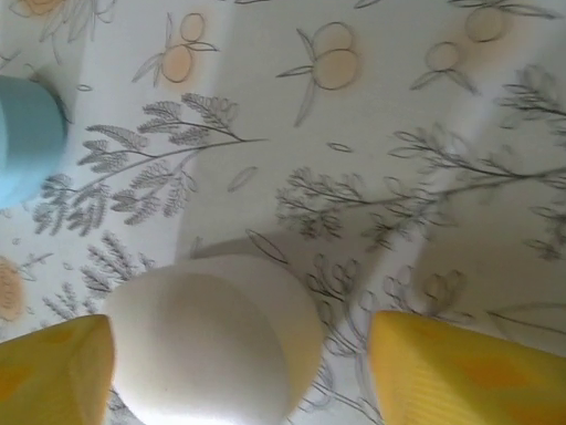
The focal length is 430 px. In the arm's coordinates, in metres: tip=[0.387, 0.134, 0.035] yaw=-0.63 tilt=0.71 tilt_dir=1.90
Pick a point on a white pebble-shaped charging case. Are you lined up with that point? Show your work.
White pebble-shaped charging case: pixel (213, 350)
Going straight down, the gripper lands at: (243, 335)
Gap right in the image ≈ -0.003 m
Gap up in the image ≈ -0.001 m
Image right, in the arm's axes = (cos(yaw), sin(yaw)) = (cos(-0.63), sin(-0.63)) = (0.808, -0.589)
Image up, in the arm's axes = (-sin(yaw), cos(yaw)) = (0.589, 0.808)
Move = gap right × image right + gap up × image up = -0.003 × (0.808, -0.589) + (-0.001) × (0.589, 0.808) = (-0.003, 0.001) m
New position = tip + move = (0.387, 0.134) + (-0.003, 0.001) = (0.384, 0.135) m
Distance to move = √((-0.003)² + 0.001²) = 0.003 m
Lined up (within 0.02 m)? 0.003 < 0.02, so yes
